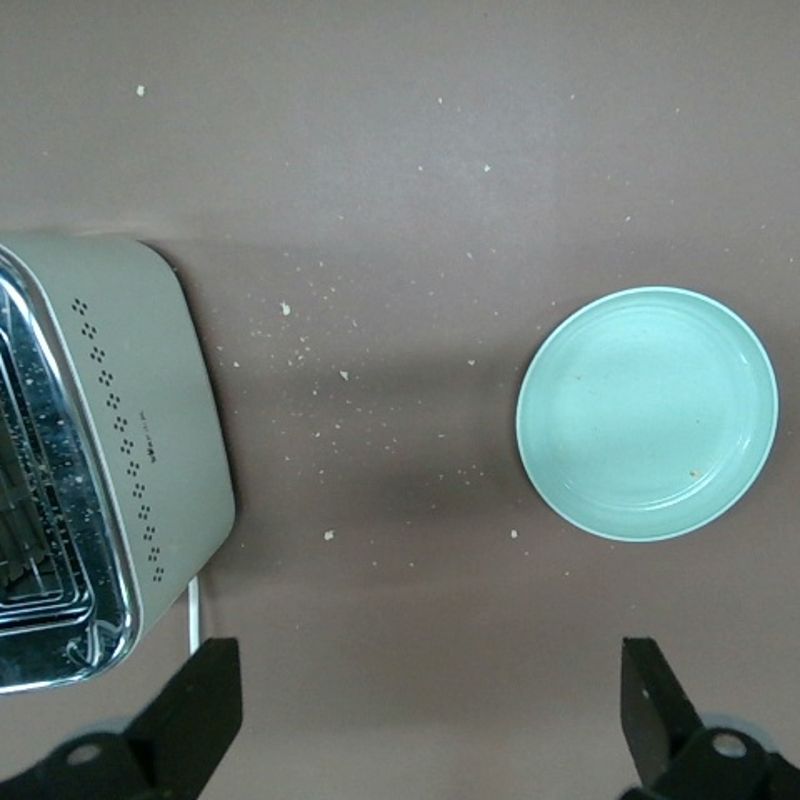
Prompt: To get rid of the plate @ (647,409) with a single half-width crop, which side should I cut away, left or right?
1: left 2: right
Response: 2: right

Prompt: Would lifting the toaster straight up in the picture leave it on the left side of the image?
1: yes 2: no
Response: 1: yes

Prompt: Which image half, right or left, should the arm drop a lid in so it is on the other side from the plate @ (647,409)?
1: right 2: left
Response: 2: left

